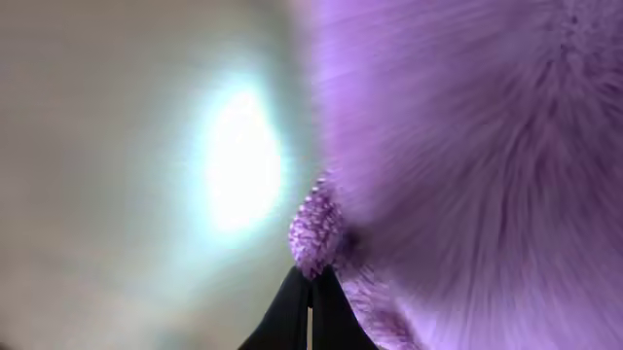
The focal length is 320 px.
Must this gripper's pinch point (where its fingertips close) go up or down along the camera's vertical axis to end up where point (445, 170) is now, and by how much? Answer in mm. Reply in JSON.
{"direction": "up", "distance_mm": 36}

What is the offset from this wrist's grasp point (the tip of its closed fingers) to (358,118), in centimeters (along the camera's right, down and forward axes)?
(1.9, -5.5, 2.2)

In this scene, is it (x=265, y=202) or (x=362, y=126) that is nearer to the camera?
(x=362, y=126)

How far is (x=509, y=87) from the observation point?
101 millimetres

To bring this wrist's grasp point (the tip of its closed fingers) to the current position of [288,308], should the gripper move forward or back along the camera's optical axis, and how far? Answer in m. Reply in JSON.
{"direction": "back", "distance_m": 0.029}

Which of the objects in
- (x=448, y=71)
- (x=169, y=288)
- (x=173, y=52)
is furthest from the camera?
(x=169, y=288)

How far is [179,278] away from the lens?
18.4 cm

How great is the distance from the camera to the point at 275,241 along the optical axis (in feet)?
0.501

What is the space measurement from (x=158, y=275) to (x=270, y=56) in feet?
0.483

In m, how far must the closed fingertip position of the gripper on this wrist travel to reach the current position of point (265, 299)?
0.088

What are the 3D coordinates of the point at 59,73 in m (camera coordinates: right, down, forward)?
(-0.117, -0.047, 0.147)

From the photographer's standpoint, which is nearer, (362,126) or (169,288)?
(362,126)

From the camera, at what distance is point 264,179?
14.1 cm

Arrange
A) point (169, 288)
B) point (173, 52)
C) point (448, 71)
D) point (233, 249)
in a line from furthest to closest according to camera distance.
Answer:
point (169, 288) → point (233, 249) → point (173, 52) → point (448, 71)

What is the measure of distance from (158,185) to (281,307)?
11.9 centimetres

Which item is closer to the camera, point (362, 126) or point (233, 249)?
point (362, 126)

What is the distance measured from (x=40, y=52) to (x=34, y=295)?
193 mm

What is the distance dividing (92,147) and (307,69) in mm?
121

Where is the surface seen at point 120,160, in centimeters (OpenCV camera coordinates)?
(-9.6, -0.6, 15.9)

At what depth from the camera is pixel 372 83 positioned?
111 millimetres

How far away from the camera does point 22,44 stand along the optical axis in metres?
0.146

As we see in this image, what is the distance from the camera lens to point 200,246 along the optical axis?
16.9 cm

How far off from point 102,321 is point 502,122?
27.6cm

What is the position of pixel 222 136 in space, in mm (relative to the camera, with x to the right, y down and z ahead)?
(-38, -16, 138)

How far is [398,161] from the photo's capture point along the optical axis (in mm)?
117

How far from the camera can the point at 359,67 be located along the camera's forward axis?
0.364ft

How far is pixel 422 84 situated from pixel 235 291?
14.3cm
